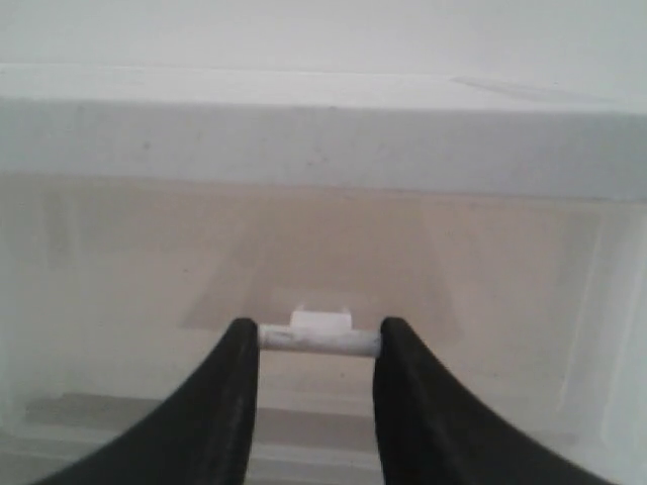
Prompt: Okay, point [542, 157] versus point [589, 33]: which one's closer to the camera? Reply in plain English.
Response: Pretty sure it's point [542, 157].

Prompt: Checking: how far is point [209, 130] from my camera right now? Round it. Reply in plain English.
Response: 10cm.

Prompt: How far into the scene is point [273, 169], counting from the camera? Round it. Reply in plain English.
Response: Its depth is about 10cm.

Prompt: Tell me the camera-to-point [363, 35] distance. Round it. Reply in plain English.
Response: 32cm.

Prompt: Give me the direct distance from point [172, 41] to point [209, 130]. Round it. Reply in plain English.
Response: 26cm

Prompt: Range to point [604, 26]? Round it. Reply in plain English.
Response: Roughly 30cm.

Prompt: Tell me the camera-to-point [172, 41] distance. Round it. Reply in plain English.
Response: Around 33cm.

